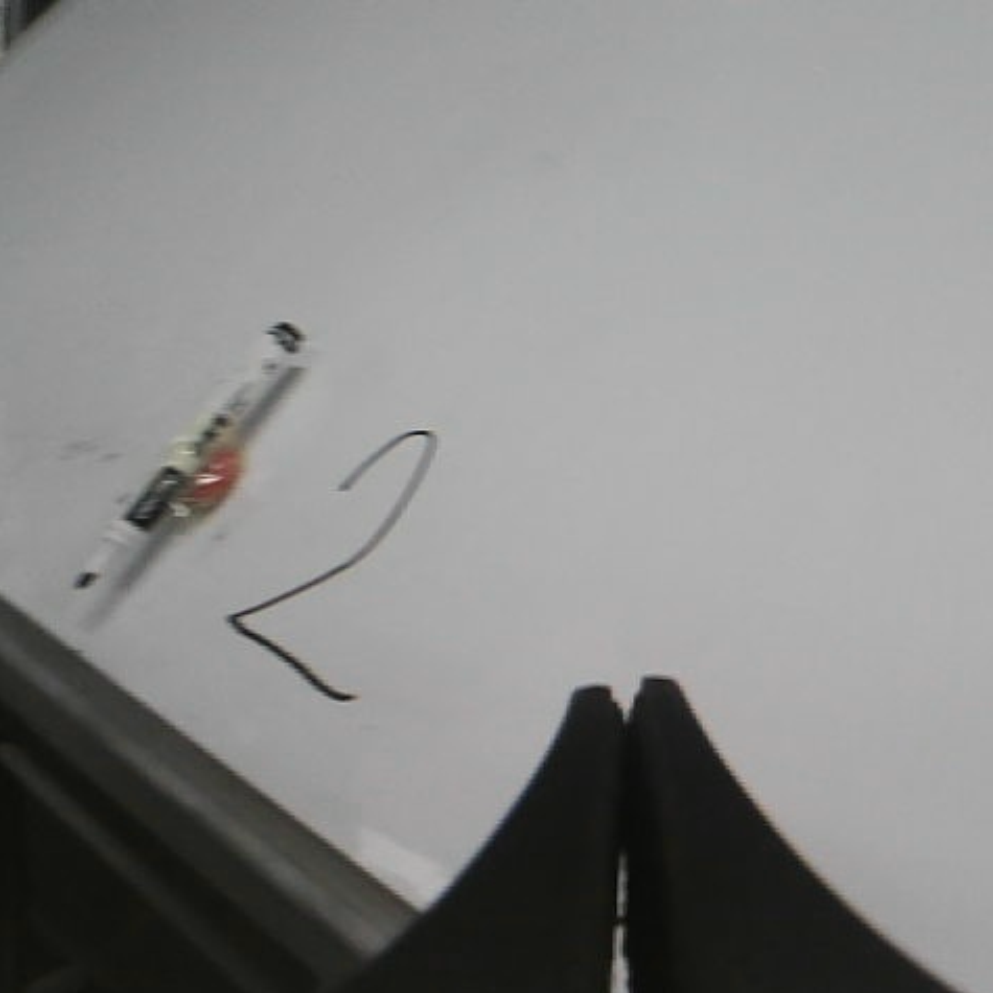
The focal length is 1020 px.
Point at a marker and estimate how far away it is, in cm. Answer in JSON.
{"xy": [222, 423], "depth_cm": 44.4}
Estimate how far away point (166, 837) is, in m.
0.378
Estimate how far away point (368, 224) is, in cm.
52.6
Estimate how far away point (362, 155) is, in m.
0.563
